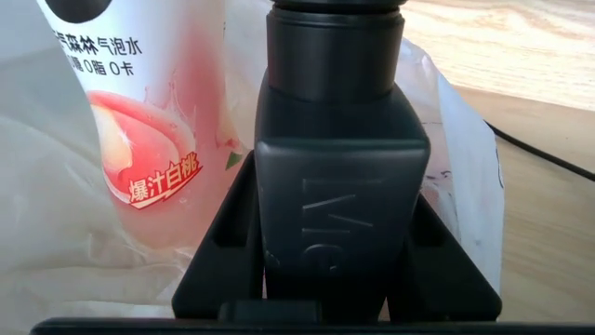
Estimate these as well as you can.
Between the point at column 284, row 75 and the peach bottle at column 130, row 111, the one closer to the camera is the point at column 284, row 75.
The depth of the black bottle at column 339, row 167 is 0.061 m.
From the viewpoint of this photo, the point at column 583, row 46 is 0.299 m away.
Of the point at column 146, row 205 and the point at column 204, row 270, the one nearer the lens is the point at column 204, row 270.
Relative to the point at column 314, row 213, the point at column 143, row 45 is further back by 0.033 m.
